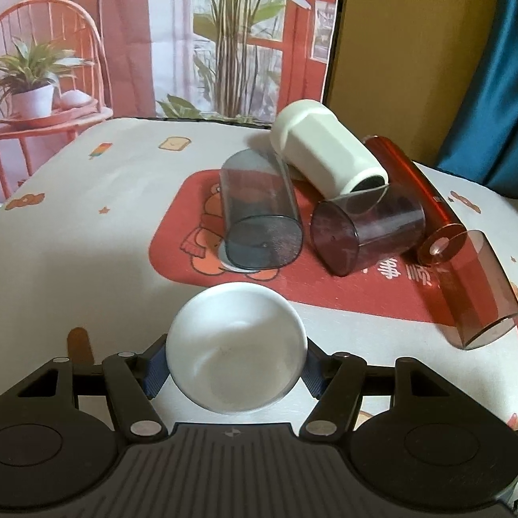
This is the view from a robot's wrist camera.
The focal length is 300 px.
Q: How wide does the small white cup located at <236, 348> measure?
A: It's about 2.4 in across.
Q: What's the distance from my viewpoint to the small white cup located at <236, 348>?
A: The small white cup located at <236, 348> sits about 5.3 in away.
